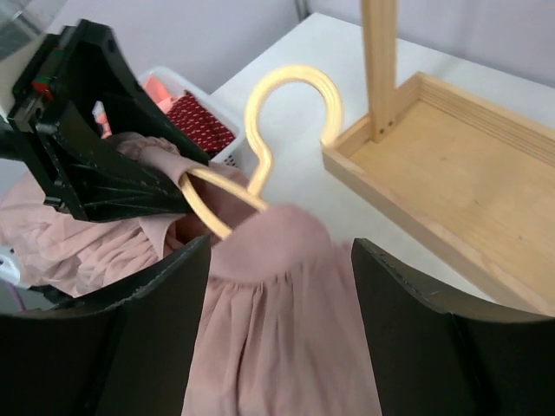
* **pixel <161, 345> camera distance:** 9.9 cm
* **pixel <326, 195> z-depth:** 58.8 cm
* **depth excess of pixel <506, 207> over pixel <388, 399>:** 39.4 cm
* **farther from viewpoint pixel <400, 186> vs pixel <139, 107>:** pixel <400, 186>
